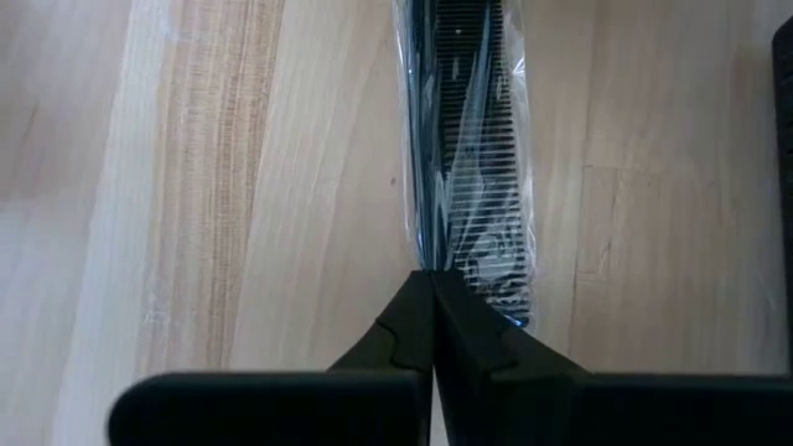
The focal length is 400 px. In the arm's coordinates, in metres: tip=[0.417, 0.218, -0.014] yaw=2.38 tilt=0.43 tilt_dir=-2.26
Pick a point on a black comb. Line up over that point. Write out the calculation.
Black comb: pixel (466, 175)
Spot straight below the gripper: (433, 290)
Error right in the image ≈ 0.009 m
Error up in the image ≈ 0.031 m
Image right, in the arm's axes = (cos(yaw), sin(yaw)) = (cos(2.38), sin(2.38)) = (-0.724, 0.690)
Image up, in the arm's axes = (-sin(yaw), cos(yaw)) = (-0.690, -0.724)
Move = error right × image right + error up × image up = 0.009 × (-0.724, 0.690) + 0.031 × (-0.690, -0.724) = (-0.028, -0.016) m
New position = tip + move = (0.417, 0.218) + (-0.028, -0.016) = (0.389, 0.202) m
Length of the move = √((-0.028)² + (-0.016)²) = 0.032 m
Lined up before the move (within 0.02 m)? 0.032 ≥ 0.02, so no
